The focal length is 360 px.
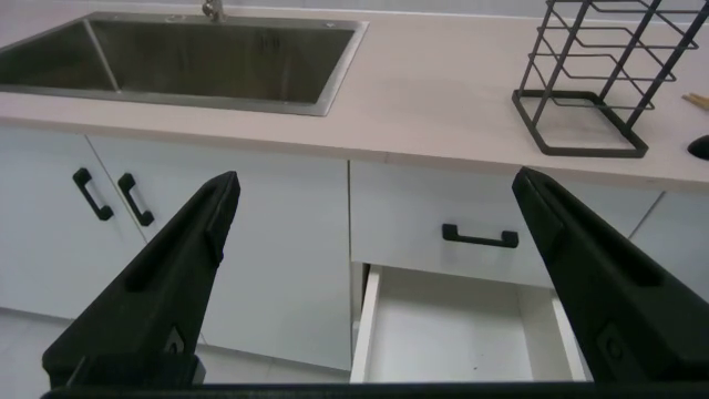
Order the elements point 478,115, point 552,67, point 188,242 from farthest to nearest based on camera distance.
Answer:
1. point 552,67
2. point 478,115
3. point 188,242

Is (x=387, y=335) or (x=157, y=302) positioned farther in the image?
(x=387, y=335)

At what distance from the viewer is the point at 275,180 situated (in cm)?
49.6

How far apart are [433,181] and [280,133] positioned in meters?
0.198

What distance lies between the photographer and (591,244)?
9.2 centimetres

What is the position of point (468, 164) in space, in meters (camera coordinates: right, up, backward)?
(0.131, 0.048, -0.412)

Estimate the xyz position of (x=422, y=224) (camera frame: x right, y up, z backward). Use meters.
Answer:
(0.098, -0.025, -0.507)

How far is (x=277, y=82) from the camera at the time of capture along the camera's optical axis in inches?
33.16

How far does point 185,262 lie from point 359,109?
1.426 feet

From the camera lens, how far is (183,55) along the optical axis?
84.0 cm

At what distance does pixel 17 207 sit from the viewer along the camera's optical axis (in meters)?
0.654

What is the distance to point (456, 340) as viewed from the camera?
0.666 meters

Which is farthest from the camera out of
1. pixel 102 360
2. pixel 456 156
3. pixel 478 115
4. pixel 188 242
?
pixel 478 115

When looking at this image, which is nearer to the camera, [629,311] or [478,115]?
[629,311]

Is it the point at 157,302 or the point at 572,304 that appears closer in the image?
the point at 157,302

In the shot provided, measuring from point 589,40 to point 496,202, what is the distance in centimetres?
52.7

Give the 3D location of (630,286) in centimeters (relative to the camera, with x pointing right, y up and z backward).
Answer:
(6.1, -1.7, -7.9)

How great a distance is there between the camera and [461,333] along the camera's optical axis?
67.6 cm

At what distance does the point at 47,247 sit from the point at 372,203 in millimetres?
682

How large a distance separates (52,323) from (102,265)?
1.703ft

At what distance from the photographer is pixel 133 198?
22.63 inches

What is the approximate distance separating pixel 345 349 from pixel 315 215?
1.274 feet

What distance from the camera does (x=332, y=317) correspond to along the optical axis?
2.317 ft
